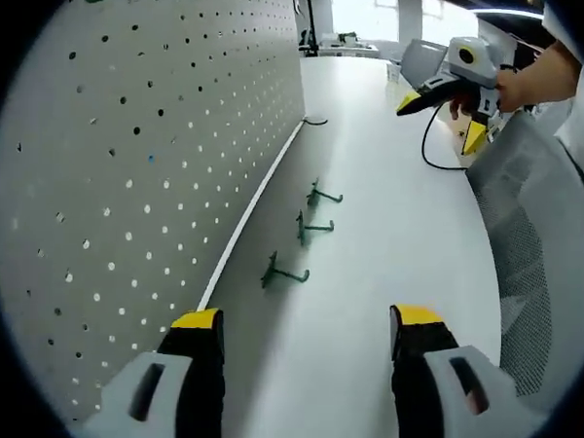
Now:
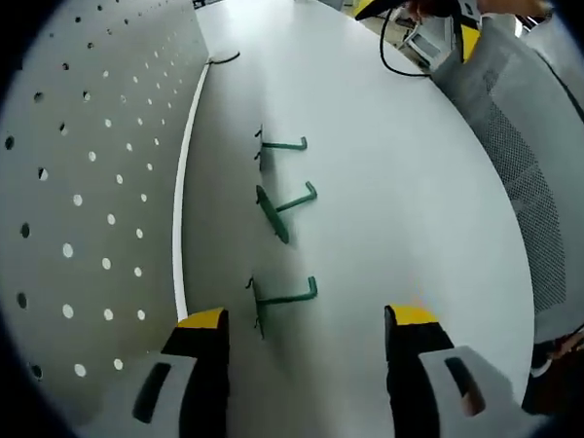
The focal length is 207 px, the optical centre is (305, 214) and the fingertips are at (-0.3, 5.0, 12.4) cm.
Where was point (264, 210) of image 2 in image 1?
[299, 225]
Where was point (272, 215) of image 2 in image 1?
[301, 229]
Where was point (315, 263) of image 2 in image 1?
[314, 263]
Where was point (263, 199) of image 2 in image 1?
[300, 218]
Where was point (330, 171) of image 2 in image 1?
[350, 220]
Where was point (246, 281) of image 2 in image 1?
[271, 253]
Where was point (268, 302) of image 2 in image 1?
[276, 271]
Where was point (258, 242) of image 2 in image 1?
[287, 238]
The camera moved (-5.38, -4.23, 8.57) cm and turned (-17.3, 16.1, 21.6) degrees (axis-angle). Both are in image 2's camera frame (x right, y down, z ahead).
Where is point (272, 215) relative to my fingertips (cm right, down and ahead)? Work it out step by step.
In image 1: (301, 229)
Lens distortion: small
Corrected for the turn = (301, 229) rotated by (17.3, -16.1, -21.6) degrees = (235, 178)
Disparity in x = 235 - 272 = -37 px
Pixels from centre = 235 - 305 = -70 px
Depth = (focal length * move right - pixels from centre * move ahead) / disparity = (207 * (-5.38) - (-70) * 8.57) / (-37) = (-1113.66 - (-599.9)) / (-37) = -513.76 / (-37) = 13.9 cm
Right of the camera = (x - centre x) * depth / focal length = (272 - 305) * 13.9 / 207 = -2.2 cm
Down from the camera = (y - centre y) * depth / focal length = (215 - 214) * 13.9 / 207 = 0.1 cm
From the fingertips = (right, down, depth) - fingertips = (-2.2, 0.1, 13.9) - (-0.3, 5.0, 12.4) = (-1.9, -4.9, 1.5) cm
If I closed now, would that point be between the fingertips? no
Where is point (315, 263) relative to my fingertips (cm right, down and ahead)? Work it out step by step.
In image 1: (314, 263)
Lens distortion: small
Corrected for the turn = (314, 263) rotated by (17.3, -16.1, -21.6) degrees = (262, 205)
Disparity in y = 205 - 263 = -58 px
Pixels from centre = 205 - 214 = -9 px
Depth = (focal length * move down - pixels from centre * move ahead) / disparity = (207 * (-4.23) - (-9) * 8.57) / (-58) = (-875.61 - (-77.13)) / (-58) = -798.48 / (-58) = 13.8 cm
Right of the camera = (x - centre x) * depth / focal length = (315 - 305) * 13.8 / 207 = 0.7 cm
Down from the camera = (y - centre y) * depth / focal length = (263 - 214) * 13.8 / 207 = 3.3 cm
From the fingertips = (right, down, depth) - fingertips = (0.7, 3.3, 13.8) - (-0.3, 5.0, 12.4) = (1.0, -1.7, 1.4) cm
If I closed now, would that point be between the fingertips? maybe
